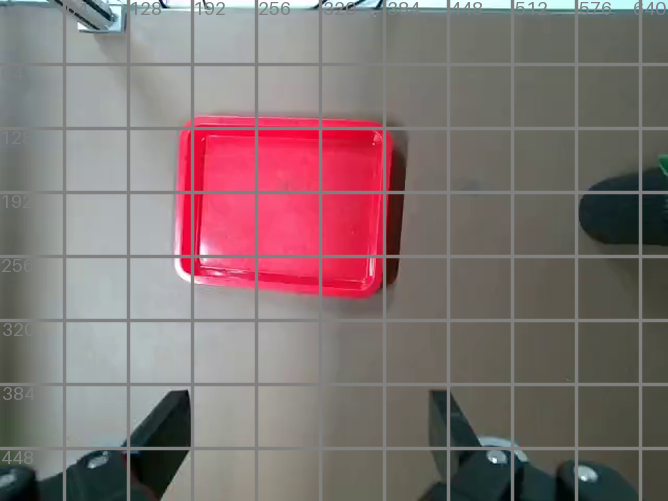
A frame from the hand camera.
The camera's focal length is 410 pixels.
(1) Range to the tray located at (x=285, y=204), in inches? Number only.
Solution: 25.4
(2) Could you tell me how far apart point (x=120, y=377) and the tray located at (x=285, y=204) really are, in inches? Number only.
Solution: 16.6
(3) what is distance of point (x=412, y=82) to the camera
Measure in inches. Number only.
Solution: 24.1
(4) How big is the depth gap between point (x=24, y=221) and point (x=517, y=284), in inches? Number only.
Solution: 4.3
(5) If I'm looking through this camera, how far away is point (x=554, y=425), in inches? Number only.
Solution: 23.8
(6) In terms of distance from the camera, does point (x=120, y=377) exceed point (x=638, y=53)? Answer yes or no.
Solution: yes
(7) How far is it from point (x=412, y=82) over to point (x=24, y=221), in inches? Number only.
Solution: 27.9
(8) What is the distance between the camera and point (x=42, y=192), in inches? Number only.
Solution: 27.8
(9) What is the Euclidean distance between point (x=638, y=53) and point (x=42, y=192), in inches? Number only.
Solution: 38.2
